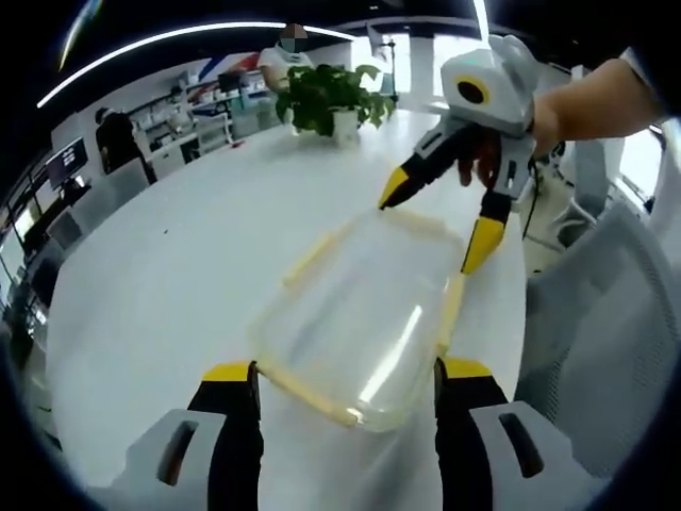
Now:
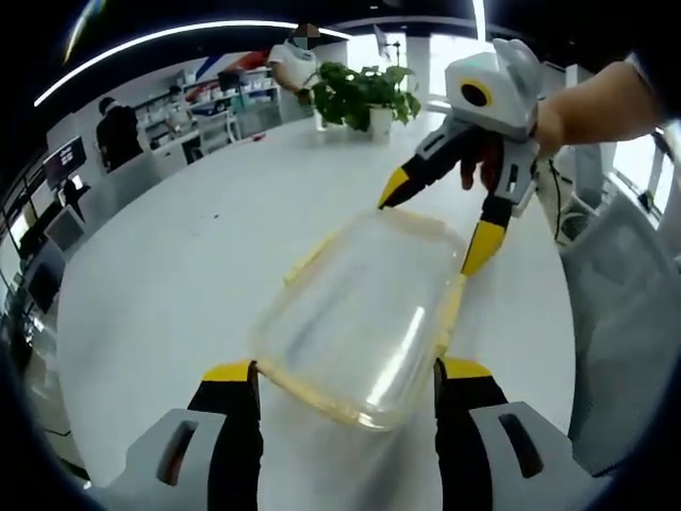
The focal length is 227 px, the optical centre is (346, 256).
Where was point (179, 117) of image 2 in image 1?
[180, 118]
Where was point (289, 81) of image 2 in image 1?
[277, 84]
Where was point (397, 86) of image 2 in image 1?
[362, 87]
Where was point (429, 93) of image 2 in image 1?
[432, 94]
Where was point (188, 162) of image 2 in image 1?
[184, 164]
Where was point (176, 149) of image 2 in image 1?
[174, 151]
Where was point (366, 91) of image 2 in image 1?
[326, 93]
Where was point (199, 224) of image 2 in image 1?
[154, 238]
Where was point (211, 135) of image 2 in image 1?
[209, 137]
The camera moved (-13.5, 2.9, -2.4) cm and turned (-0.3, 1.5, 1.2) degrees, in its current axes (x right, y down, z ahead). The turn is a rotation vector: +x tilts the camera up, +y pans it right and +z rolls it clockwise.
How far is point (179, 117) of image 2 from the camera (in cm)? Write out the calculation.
Same point in image 1: (180, 118)
Lens distortion: too large to triangulate
Estimated depth ~ 239.0 cm
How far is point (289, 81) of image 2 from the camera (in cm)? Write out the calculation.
Same point in image 1: (277, 84)
Lens distortion: too large to triangulate
Estimated depth ~ 114.3 cm
